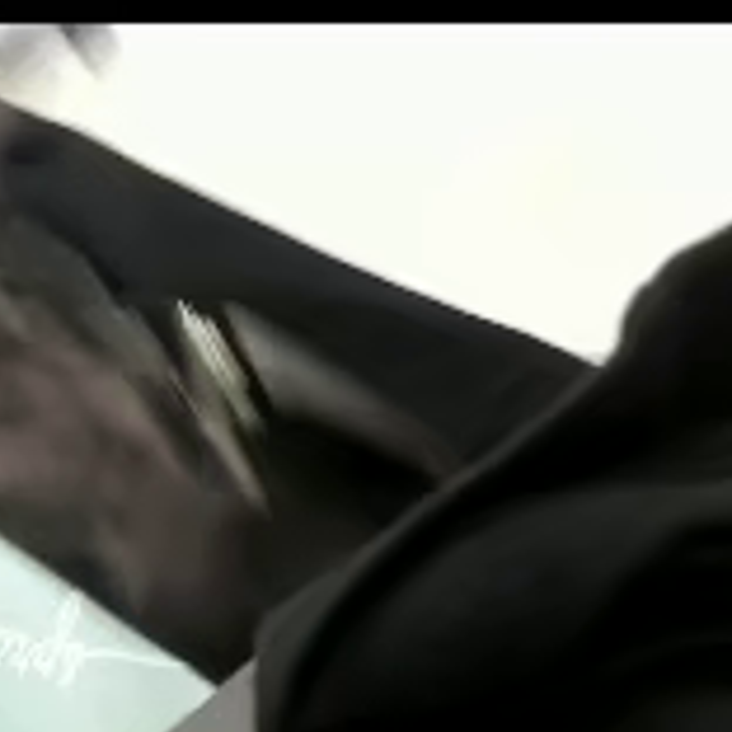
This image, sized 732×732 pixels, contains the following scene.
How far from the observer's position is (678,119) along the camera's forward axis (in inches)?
15.19

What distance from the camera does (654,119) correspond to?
15.34 inches

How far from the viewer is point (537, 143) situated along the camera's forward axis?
41.0cm

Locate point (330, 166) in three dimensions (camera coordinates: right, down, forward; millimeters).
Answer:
(-15, -81, 450)

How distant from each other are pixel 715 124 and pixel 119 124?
260mm

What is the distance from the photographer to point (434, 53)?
43.4cm

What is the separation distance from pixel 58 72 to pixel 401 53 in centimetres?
17.9

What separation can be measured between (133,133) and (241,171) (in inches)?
2.47

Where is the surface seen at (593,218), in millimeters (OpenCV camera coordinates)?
(80, -52, 396)

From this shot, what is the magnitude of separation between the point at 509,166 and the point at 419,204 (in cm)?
3.7

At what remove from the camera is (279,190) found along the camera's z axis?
0.460m

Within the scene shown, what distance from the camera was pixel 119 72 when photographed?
50.4 centimetres

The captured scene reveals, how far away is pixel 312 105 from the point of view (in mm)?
457

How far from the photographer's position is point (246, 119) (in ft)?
1.547

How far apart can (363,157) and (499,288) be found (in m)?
0.082

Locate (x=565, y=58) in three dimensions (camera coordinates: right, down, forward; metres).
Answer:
(0.071, -0.110, 0.408)

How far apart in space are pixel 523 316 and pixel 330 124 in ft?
0.390

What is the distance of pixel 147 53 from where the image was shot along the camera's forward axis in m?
0.498
